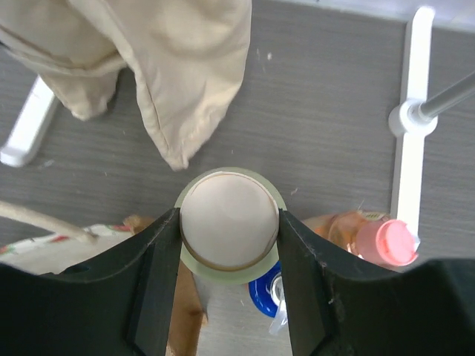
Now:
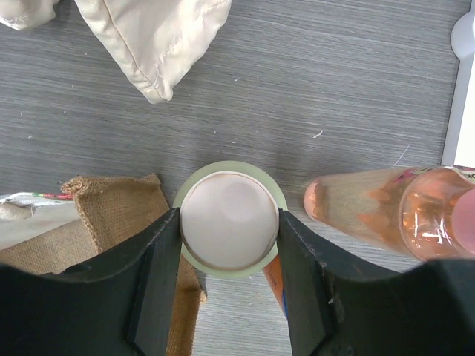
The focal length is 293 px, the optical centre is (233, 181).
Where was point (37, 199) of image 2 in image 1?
[105, 230]
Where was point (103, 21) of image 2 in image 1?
[155, 128]
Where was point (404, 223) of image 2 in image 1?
hidden
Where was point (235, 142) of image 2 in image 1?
hidden
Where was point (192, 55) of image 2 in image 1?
[202, 139]
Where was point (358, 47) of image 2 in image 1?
[321, 129]
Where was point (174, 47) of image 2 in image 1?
[191, 134]
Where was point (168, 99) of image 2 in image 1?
[186, 167]
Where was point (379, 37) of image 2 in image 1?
[336, 121]
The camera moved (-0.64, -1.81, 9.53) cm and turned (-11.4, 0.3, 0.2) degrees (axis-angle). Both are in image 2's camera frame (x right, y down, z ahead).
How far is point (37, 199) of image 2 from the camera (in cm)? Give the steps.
Match in image 1: (105, 230)
Lens distortion: small
Corrected for the turn = (105, 230) rotated by (11.4, -0.3, -0.2) degrees = (105, 172)
Parallax in x = 105 − 37 = 68 px
Pixels from centre = 105 − 233 = -128 px
Depth = (focal length × move right − pixels from centre × move ahead) ÷ parallax = (293 × (-0.64) − (-128) × 9.53) ÷ 68 = (-187.52 − (-1219.84)) ÷ 68 = 1032.32 ÷ 68 = 15.2 cm
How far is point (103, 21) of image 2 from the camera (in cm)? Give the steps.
Match in image 1: (155, 128)
Lens distortion: small
Corrected for the turn = (155, 128) rotated by (11.4, -0.3, -0.2) degrees = (148, 65)
Parallax in x = 148 − 103 = 45 px
Pixels from centre = 148 − 233 = -85 px
Depth = (focal length × move right − pixels from centre × move ahead) ÷ parallax = (293 × (-0.64) − (-85) × 9.53) ÷ 45 = (-187.52 − (-810.05)) ÷ 45 = 622.53 ÷ 45 = 13.8 cm
